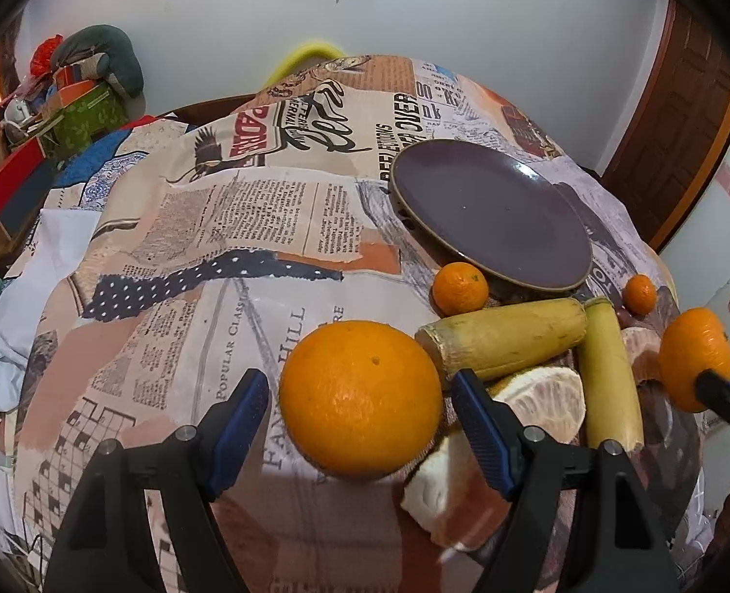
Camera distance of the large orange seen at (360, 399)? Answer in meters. about 0.090 m
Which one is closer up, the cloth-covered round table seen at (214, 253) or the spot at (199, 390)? the spot at (199, 390)
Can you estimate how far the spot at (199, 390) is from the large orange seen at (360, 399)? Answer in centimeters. about 8.2 cm
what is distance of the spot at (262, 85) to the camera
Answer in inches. about 43.3 in
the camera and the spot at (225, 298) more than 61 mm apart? yes
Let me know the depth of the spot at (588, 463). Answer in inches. about 2.1 in
